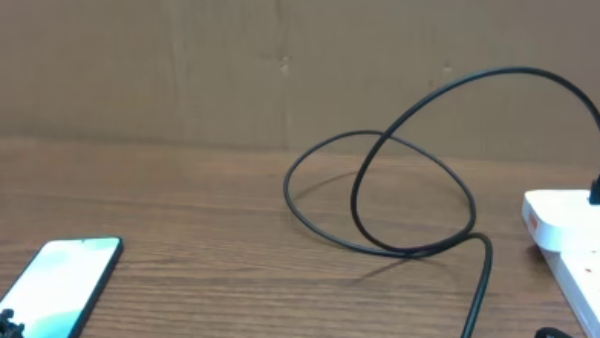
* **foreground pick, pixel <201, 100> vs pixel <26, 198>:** Pixel <26, 198>
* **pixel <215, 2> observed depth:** 59.7 cm
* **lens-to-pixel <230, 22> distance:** 60.4 cm
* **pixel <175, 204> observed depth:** 53.5 cm
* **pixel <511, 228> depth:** 46.0 cm
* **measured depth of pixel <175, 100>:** 67.0 cm
